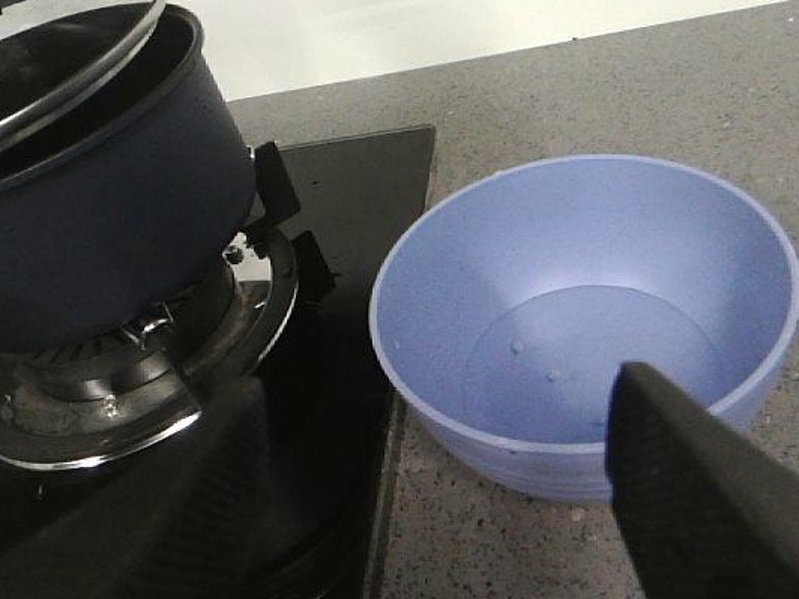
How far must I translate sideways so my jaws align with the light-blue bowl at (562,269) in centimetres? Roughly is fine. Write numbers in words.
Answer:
right by six centimetres
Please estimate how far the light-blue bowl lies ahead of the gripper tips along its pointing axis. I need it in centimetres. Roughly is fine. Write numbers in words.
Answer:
twenty centimetres
